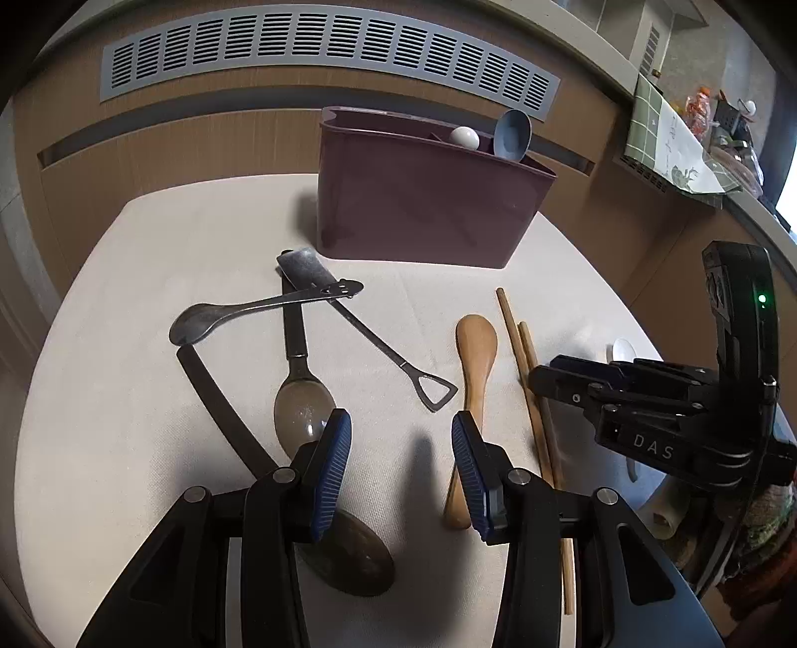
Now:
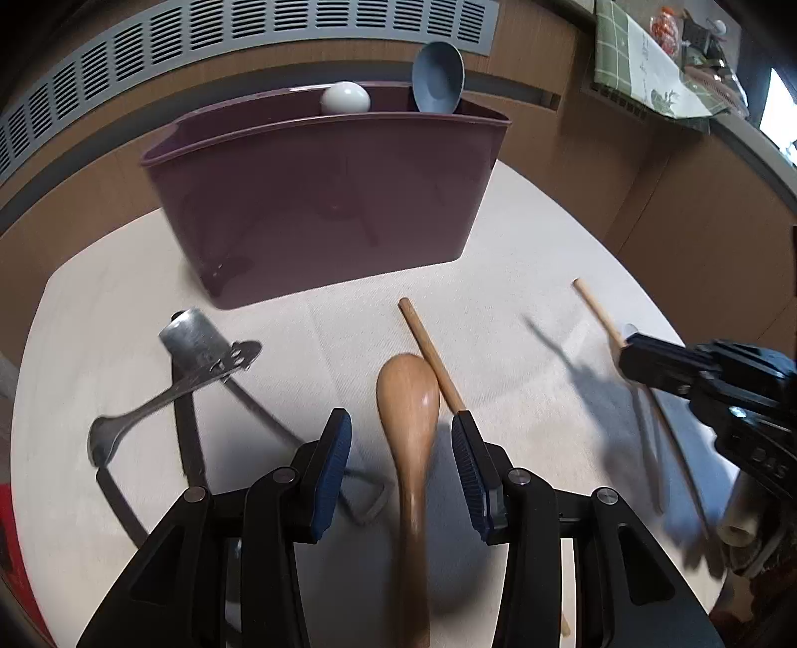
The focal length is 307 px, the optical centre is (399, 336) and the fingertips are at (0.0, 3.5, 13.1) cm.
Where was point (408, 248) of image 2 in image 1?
[470, 253]
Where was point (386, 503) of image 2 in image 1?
[455, 400]
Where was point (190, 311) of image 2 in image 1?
[306, 250]
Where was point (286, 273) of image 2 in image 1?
[381, 247]
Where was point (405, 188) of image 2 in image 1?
[484, 207]
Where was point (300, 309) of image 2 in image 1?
[391, 271]
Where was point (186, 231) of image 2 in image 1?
[335, 188]
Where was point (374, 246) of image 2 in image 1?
[449, 245]
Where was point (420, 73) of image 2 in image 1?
[500, 130]
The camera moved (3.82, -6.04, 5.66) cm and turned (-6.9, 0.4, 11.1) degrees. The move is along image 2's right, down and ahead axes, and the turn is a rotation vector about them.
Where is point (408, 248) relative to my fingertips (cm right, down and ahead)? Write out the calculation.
Match in image 1: (470, 253)
Lens distortion: too large to triangulate
Depth by eye ≈ 18.1 cm
Right of the camera = (x - centre x) × depth / focal length = (408 - 399) × 18.1 / 307 = 0.5 cm
Down from the camera = (y - centre y) × depth / focal length = (248 - 336) × 18.1 / 307 = -5.2 cm
Offset = (right, down, depth) - fingertips = (0.5, -5.2, 18.1) - (0.0, 3.5, 13.1) = (0.5, -8.7, 5.0) cm
Between the fingers? no
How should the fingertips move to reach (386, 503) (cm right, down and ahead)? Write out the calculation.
Match in image 1: (455, 400)
Lens distortion: too large to triangulate
Depth by eye ≈ 11.7 cm
Right of the camera ≈ -0.6 cm
Down from the camera ≈ 7.1 cm
Offset = (right, down, depth) - fingertips = (-0.6, 7.1, 11.7) - (0.0, 3.5, 13.1) = (-0.6, 3.6, -1.4) cm
Between the fingers? no
